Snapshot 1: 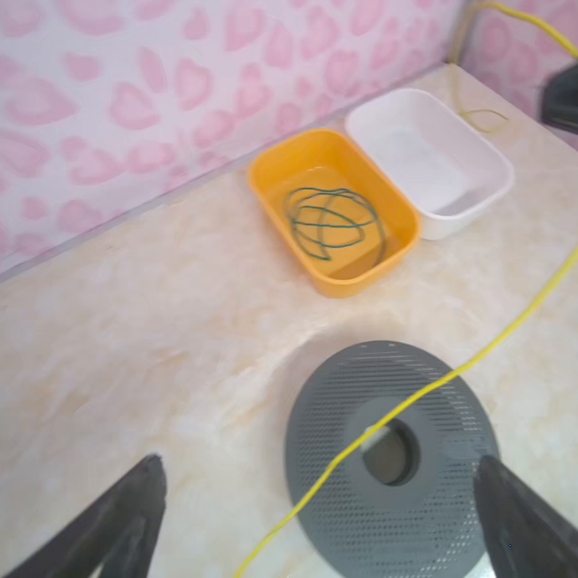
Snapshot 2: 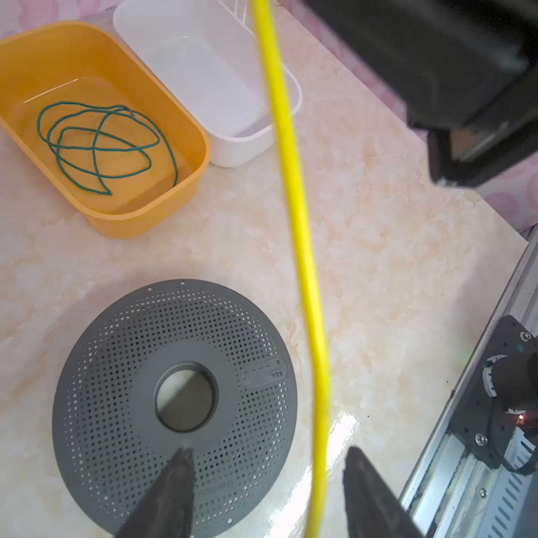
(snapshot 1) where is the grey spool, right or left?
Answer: right
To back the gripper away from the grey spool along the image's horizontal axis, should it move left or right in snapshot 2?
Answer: right
